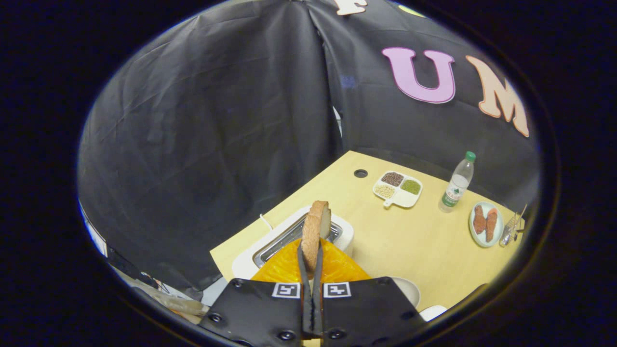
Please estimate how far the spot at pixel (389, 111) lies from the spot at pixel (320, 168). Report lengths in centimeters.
49.3
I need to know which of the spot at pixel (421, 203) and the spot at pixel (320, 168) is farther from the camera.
spot at pixel (320, 168)
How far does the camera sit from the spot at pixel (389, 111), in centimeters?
57.5
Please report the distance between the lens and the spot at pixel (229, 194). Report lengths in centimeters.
62.1
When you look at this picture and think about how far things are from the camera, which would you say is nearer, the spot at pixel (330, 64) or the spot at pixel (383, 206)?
spot at pixel (383, 206)
